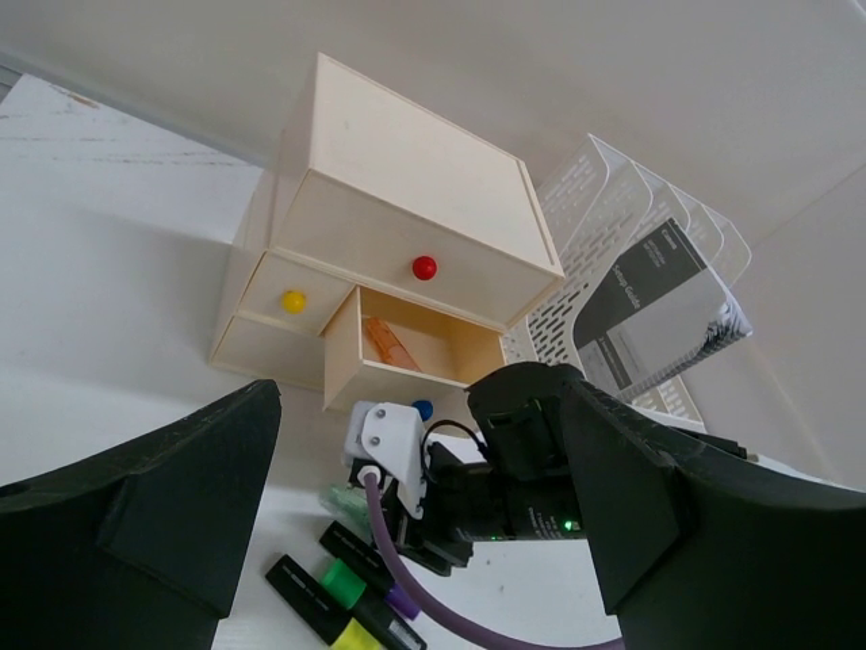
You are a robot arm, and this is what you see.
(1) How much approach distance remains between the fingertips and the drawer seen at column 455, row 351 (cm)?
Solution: About 25 cm.
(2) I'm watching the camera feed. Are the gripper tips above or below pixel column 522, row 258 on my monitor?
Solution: Below.
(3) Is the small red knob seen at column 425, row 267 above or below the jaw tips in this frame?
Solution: Above.
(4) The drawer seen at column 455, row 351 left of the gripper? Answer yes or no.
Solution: No.
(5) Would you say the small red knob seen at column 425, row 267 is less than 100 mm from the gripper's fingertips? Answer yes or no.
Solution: No.
